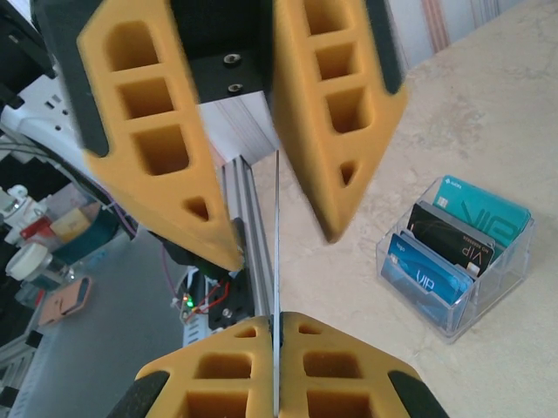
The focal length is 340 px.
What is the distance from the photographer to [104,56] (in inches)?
2.83

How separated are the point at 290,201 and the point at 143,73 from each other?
1.654ft

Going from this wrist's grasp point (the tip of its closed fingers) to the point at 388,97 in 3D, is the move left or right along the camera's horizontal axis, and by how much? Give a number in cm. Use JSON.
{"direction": "right", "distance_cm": 2.6}

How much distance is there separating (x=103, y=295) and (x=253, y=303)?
0.390 meters

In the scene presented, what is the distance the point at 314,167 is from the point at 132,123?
0.045 metres

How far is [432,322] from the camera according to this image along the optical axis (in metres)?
0.319

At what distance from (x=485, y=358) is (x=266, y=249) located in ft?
1.021

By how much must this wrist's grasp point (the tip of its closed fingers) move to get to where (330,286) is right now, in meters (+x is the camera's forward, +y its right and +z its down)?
(0.327, 0.065, 0.063)

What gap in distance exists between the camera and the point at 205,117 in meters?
0.721

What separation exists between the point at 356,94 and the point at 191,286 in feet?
1.720

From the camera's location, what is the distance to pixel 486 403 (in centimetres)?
27.0

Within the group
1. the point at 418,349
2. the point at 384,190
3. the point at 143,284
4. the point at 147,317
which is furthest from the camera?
the point at 143,284

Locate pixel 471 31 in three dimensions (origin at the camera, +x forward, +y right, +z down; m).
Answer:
(0.683, 0.390, -0.352)

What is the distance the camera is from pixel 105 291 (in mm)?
694

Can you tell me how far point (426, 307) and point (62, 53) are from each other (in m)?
0.333

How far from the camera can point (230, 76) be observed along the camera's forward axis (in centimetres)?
13.0

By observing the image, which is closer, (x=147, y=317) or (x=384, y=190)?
(x=384, y=190)

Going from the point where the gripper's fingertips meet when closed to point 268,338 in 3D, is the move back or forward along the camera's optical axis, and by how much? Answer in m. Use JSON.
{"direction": "back", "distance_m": 0.017}

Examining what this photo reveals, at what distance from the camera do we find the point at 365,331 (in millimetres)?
360

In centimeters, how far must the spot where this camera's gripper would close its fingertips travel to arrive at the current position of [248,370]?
2.4

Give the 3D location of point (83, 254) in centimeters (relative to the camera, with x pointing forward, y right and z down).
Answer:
(83.1, -47.2, 11.7)

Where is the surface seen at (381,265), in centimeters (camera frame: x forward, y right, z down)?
(38.0, 11.6, 6.5)

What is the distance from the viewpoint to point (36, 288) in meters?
0.781

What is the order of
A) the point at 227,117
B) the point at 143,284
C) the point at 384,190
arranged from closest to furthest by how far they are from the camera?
the point at 384,190 → the point at 143,284 → the point at 227,117

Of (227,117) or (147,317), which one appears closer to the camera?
(147,317)

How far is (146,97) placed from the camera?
7.7 cm

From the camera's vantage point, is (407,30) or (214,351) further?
(407,30)
